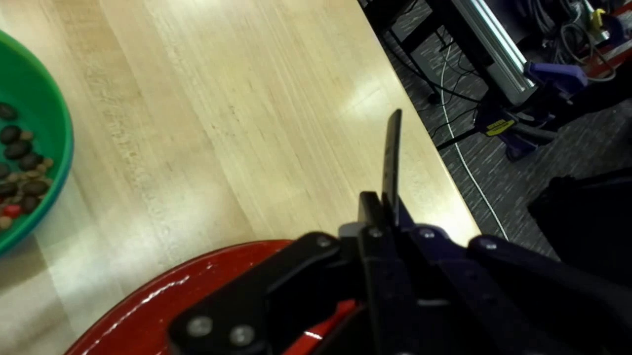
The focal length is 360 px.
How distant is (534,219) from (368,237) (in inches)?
78.89

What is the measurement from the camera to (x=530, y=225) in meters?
1.770

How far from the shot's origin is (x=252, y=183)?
245 millimetres

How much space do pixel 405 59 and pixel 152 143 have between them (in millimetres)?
1698

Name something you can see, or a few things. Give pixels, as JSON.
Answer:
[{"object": "twisting handle", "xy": [391, 167]}]

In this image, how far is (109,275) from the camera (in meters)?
0.199

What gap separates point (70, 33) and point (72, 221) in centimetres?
11.9

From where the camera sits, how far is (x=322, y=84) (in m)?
0.291

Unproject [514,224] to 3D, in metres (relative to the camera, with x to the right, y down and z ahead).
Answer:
(0.944, 0.225, 1.727)

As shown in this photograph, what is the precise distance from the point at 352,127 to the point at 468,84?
176.9cm

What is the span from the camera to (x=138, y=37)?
0.796 feet

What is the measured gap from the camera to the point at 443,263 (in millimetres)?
103

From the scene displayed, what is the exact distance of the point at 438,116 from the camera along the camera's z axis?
1722 millimetres

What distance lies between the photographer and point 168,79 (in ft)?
0.797

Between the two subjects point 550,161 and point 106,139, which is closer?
point 106,139

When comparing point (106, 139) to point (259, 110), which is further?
point (259, 110)

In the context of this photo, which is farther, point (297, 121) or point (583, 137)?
point (583, 137)

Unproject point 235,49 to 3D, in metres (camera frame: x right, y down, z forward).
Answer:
(-0.060, -0.096, 0.269)
